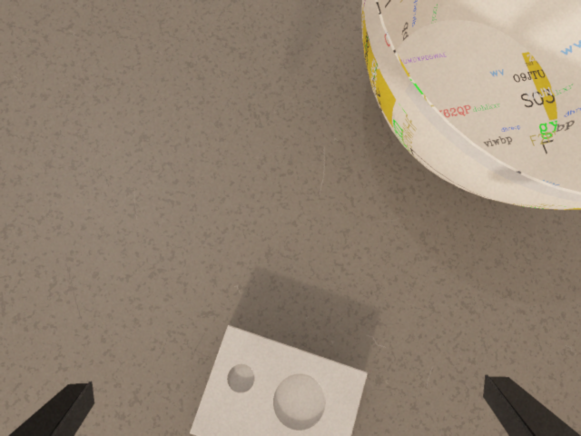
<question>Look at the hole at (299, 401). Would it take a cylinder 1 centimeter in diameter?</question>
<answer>Yes.</answer>
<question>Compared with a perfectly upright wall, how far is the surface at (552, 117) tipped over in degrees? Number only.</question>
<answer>89</answer>
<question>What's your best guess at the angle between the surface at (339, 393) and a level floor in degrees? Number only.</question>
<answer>0</answer>
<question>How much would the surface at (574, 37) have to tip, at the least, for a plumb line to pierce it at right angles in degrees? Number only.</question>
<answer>58</answer>
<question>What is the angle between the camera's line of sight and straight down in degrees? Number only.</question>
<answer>17</answer>
